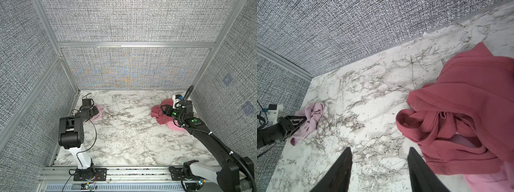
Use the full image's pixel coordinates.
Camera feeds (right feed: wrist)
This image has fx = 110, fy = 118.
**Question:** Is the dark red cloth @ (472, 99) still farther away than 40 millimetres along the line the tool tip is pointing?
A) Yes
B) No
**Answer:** A

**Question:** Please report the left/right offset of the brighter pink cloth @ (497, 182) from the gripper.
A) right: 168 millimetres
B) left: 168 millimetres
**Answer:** A

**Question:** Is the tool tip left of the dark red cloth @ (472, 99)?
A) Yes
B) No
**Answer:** A

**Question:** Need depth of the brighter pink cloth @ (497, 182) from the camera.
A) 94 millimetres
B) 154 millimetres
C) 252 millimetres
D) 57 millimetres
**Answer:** B

